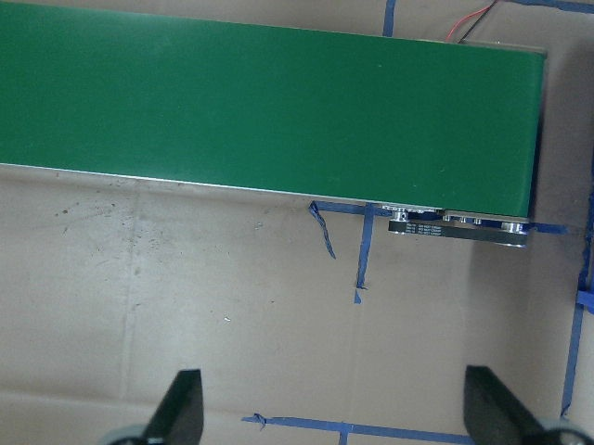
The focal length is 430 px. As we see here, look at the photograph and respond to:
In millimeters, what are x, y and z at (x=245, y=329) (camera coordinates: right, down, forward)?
(-63, 121, 473)

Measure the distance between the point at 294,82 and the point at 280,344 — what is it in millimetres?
276

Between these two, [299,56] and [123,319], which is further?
[123,319]

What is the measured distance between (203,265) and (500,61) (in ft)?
1.175

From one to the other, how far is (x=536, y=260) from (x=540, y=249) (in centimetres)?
1.2

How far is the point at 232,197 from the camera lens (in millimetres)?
468

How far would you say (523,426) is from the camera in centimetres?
11.0

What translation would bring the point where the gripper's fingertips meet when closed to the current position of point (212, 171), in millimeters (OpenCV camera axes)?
(-94, -104, 235)

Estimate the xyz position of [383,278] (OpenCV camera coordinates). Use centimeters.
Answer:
(8.9, 6.5, 46.9)

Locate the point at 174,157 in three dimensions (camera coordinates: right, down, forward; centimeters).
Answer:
(-11.8, -5.8, 39.5)

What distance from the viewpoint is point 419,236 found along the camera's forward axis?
46.7cm

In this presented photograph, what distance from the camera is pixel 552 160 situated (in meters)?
0.462

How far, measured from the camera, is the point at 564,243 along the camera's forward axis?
18.29 inches

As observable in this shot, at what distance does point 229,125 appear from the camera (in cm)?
39.5

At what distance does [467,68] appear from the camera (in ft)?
1.281

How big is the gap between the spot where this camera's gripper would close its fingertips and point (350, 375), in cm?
33.5

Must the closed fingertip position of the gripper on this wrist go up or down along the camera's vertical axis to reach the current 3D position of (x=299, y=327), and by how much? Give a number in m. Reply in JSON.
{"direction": "down", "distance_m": 0.059}

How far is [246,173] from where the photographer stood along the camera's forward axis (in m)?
0.394

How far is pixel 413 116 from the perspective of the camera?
392mm

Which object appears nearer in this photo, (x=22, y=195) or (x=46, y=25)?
(x=46, y=25)

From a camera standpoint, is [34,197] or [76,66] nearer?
[76,66]

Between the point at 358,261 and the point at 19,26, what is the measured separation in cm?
40.3

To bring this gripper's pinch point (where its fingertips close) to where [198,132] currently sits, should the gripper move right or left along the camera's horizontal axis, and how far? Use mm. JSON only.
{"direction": "left", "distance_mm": 107}

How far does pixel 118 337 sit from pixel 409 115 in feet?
1.270

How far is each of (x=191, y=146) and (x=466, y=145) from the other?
0.827 ft
